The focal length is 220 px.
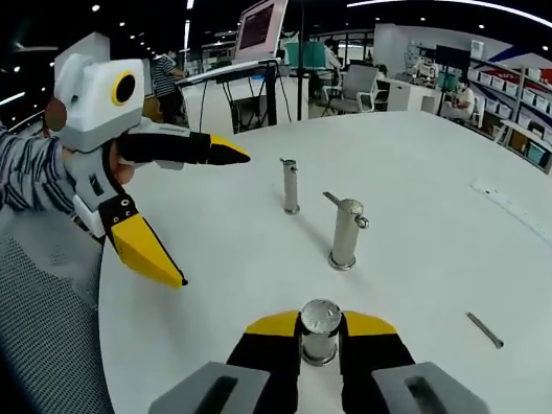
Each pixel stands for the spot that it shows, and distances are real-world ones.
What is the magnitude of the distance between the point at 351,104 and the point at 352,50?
3.982 metres

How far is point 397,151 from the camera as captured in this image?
0.395 m

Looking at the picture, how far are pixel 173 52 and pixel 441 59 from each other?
4.313 metres

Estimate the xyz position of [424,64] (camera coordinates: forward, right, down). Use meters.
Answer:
(2.869, 2.712, -2.836)

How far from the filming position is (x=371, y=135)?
1.544 feet

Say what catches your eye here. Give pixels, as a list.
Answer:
- loose cotter pin (483,329)

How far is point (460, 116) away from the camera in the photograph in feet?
8.346

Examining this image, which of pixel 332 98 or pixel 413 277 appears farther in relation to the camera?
pixel 332 98

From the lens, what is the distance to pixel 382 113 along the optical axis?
68.1cm

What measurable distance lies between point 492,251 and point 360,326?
0.774 ft

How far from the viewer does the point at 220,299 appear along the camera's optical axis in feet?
0.569

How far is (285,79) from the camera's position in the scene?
1.848 meters

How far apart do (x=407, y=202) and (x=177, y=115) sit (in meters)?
3.540

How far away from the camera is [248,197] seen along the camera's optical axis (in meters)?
0.292

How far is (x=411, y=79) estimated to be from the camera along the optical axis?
329.1 cm

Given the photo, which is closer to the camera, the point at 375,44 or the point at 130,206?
the point at 130,206

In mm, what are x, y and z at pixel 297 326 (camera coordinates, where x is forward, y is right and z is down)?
(93, 9, 56)

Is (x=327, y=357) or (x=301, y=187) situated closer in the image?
(x=327, y=357)
